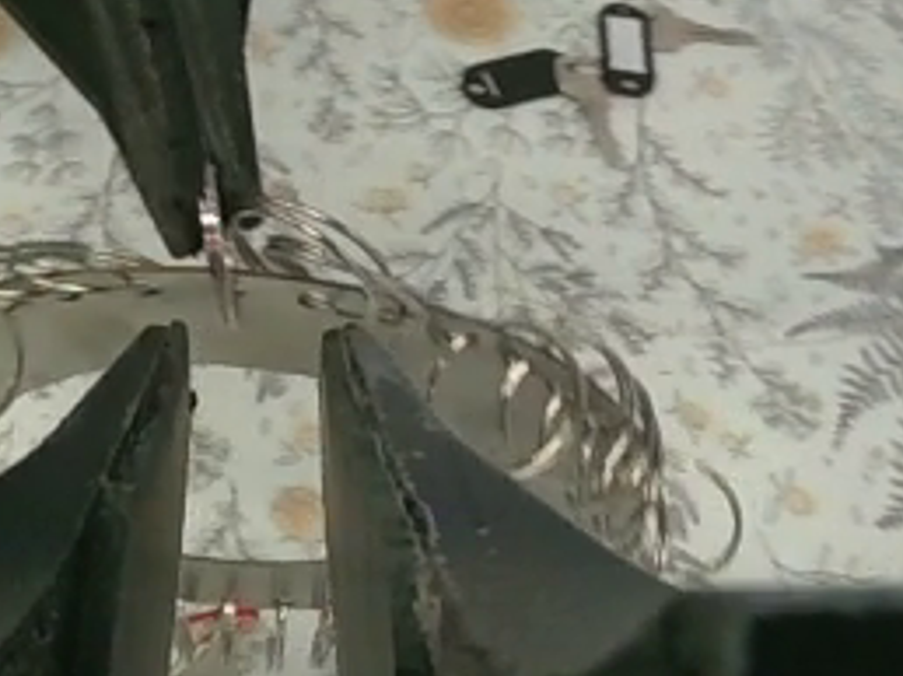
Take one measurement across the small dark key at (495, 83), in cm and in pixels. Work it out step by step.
Actual span ≈ 3.7 cm
Endpoints: (464, 90), (553, 72)
Span in the image = sqrt((553 - 464)^2 + (90 - 72)^2) = 91 px
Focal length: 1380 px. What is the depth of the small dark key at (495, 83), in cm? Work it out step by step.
Depth = focal length * actual span / span in the image = 1380 * 3.7 / 91 = 56.1 cm
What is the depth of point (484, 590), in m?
0.08
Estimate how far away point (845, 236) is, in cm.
50.8
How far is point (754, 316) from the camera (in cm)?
48.3
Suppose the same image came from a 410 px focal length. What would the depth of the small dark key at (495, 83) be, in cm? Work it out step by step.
Depth = focal length * actual span / span in the image = 410 * 3.7 / 91 = 16.7 cm
